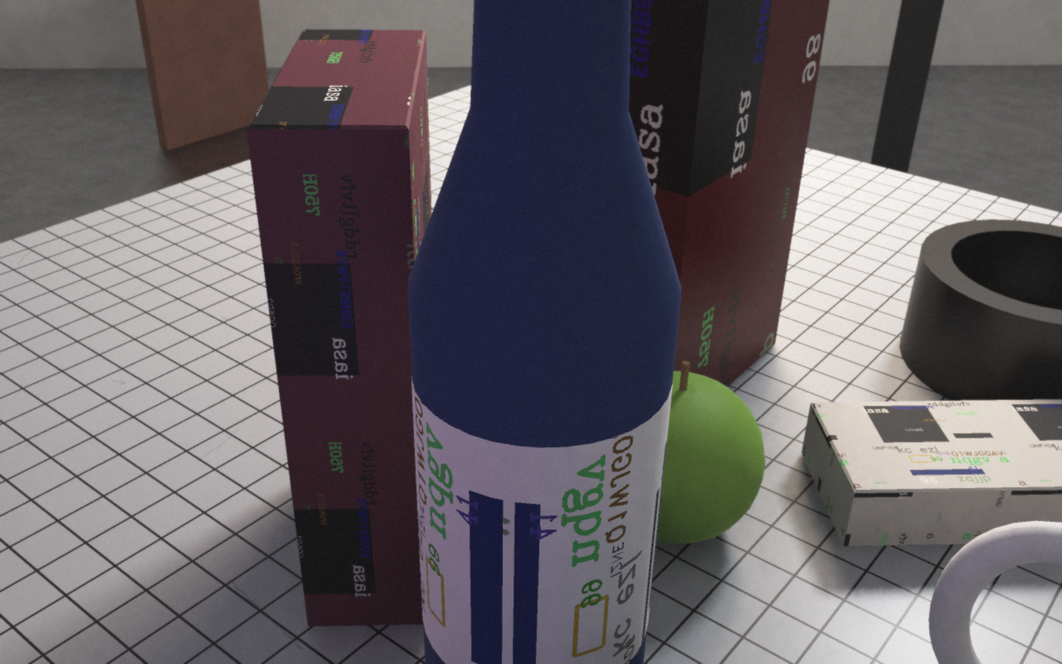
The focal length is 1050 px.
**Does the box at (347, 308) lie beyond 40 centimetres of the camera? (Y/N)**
N

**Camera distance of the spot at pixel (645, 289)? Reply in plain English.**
The photo places the spot at pixel (645, 289) at a depth of 21.1 centimetres.

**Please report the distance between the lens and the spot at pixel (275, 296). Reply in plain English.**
Looking through the camera, the spot at pixel (275, 296) is about 26.6 centimetres away.

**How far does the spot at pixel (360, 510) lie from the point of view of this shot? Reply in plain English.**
Measured from the camera, the spot at pixel (360, 510) is 30.2 centimetres away.

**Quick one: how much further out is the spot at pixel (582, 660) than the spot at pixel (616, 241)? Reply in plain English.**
The depth gap between the spot at pixel (616, 241) and the farther spot at pixel (582, 660) is 4.6 centimetres.

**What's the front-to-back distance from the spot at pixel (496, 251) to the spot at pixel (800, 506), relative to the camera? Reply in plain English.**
The spot at pixel (800, 506) is more remote from the camera than the spot at pixel (496, 251) by 17.7 centimetres.

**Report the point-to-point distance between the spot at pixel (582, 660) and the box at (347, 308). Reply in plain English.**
A straight line from the spot at pixel (582, 660) to the box at (347, 308) would be 10.5 centimetres long.

